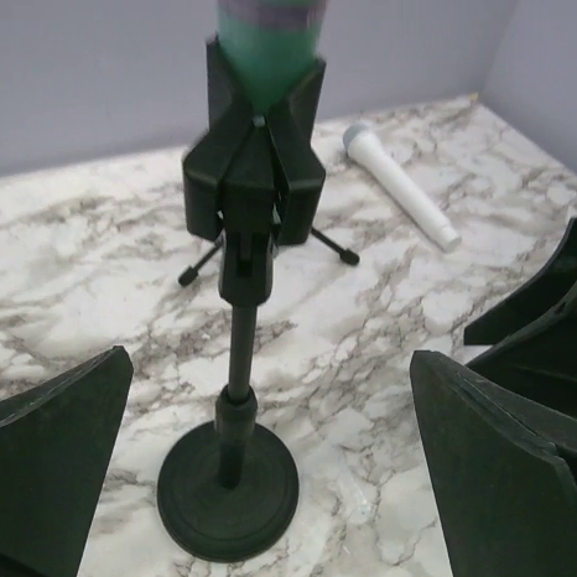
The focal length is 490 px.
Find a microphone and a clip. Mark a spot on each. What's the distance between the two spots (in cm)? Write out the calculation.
Microphone: at (269, 30), depth ≈ 14.4 cm
Clip: at (255, 162), depth ≈ 13.8 cm
Difference across the image ≈ 4.2 cm
Depth difference = 14.4 − 13.8 = 0.6 cm
Distance = √(difference across the image² + depth difference²) = √(4.2² + 0.6²) = 4.2 cm
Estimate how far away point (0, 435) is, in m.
0.084
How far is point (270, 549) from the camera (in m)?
0.358
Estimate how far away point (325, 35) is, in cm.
65.9
